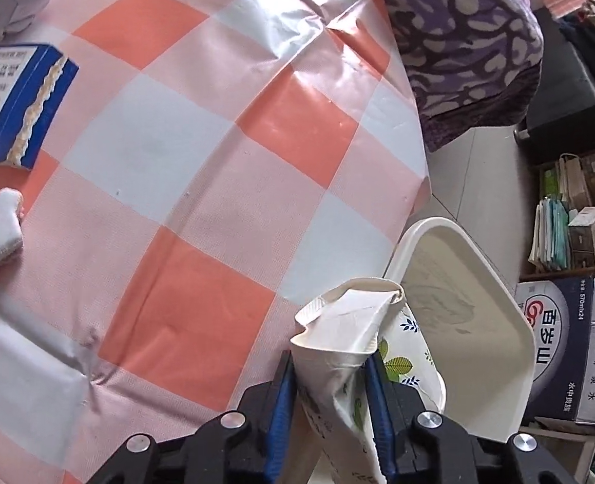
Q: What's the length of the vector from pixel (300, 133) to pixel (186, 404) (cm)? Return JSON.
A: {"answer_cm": 13.4}
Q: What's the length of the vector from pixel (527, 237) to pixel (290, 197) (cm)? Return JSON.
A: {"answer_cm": 98.0}
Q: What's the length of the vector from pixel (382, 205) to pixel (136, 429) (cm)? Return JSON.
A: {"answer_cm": 16.2}
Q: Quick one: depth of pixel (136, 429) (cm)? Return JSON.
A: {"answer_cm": 9.5}
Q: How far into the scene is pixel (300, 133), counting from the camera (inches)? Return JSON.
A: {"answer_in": 6.1}
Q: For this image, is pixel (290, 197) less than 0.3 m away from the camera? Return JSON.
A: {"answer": true}
